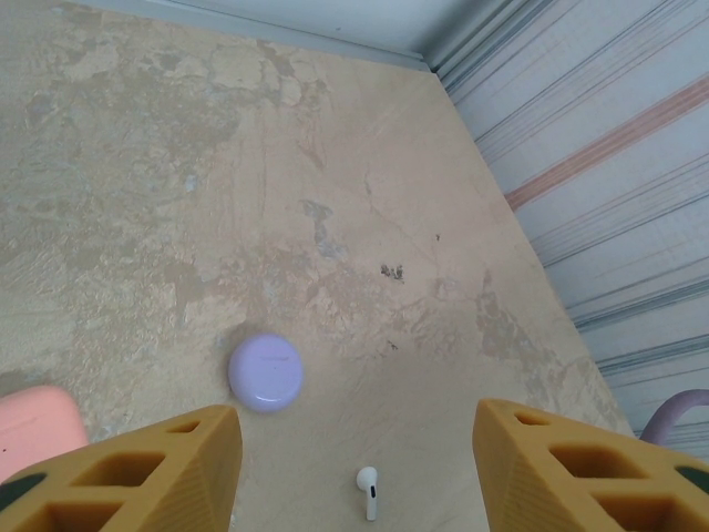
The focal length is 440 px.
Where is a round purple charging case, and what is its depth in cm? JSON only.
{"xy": [266, 372], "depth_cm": 27.0}
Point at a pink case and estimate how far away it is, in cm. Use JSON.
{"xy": [36, 427], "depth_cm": 18.9}
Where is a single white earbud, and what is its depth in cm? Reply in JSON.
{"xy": [368, 491], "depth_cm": 28.9}
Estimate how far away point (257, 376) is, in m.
0.265
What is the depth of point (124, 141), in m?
0.296
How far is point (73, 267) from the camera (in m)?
0.244
